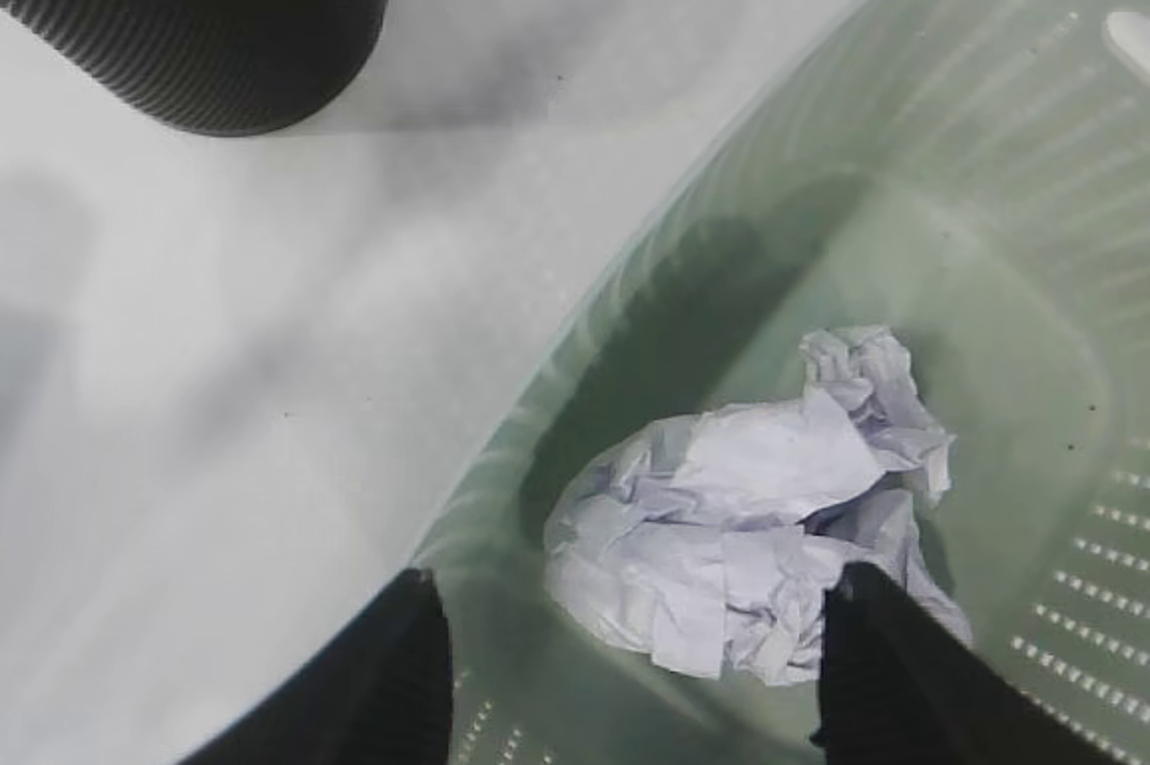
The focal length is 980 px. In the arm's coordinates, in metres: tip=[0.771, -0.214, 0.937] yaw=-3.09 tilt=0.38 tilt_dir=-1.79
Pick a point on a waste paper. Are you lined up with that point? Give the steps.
Waste paper: pixel (738, 526)
Spot straight below the gripper: (568, 453)
Gap right in the image ≈ 0.036 m
Gap up in the image ≈ -0.013 m
Image right, in the arm's axes = (cos(yaw), sin(yaw)) = (cos(-3.09), sin(-3.09)) = (-0.999, -0.052)
Image up, in the arm's axes = (-sin(yaw), cos(yaw)) = (0.052, -0.999)
Move = gap right × image right + gap up × image up = 0.036 × (-0.999, -0.052) + (-0.013) × (0.052, -0.999) = (-0.037, 0.011) m
Goal = tip + move = (0.771, -0.214) + (-0.037, 0.011) = (0.734, -0.203) m
Distance to move = √((-0.037)² + 0.011²) = 0.039 m
Lined up (within 0.02 m)? 0.039 ≥ 0.02, so no
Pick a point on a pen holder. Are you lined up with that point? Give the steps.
Pen holder: pixel (222, 30)
Spot straight below the gripper: (568, 453)
Gap right in the image ≈ -0.069 m
Gap up in the image ≈ 0.092 m
Image right, in the arm's axes = (cos(yaw), sin(yaw)) = (cos(-3.09), sin(-3.09)) = (-0.999, -0.052)
Image up, in the arm's axes = (-sin(yaw), cos(yaw)) = (0.052, -0.999)
Move = gap right × image right + gap up × image up = -0.069 × (-0.999, -0.052) + 0.092 × (0.052, -0.999) = (0.074, -0.088) m
Goal = tip + move = (0.771, -0.214) + (0.074, -0.088) = (0.845, -0.302) m
Distance to move = √(0.074² + (-0.088)²) = 0.115 m
Lined up (within 0.02 m)? 0.115 ≥ 0.02, so no
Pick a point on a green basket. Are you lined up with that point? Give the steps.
Green basket: pixel (1117, 210)
Spot straight below the gripper: (568, 453)
Gap right in the image ≈ 0.130 m
Gap up in the image ≈ 0.060 m
Image right, in the arm's axes = (cos(yaw), sin(yaw)) = (cos(-3.09), sin(-3.09)) = (-0.999, -0.052)
Image up, in the arm's axes = (-sin(yaw), cos(yaw)) = (0.052, -0.999)
Move = gap right × image right + gap up × image up = 0.130 × (-0.999, -0.052) + 0.060 × (0.052, -0.999) = (-0.127, -0.067) m
Goal = tip + move = (0.771, -0.214) + (-0.127, -0.067) = (0.644, -0.281) m
Distance to move = √((-0.127)² + (-0.067)²) = 0.144 m
Lined up (within 0.02 m)? 0.144 ≥ 0.02, so no
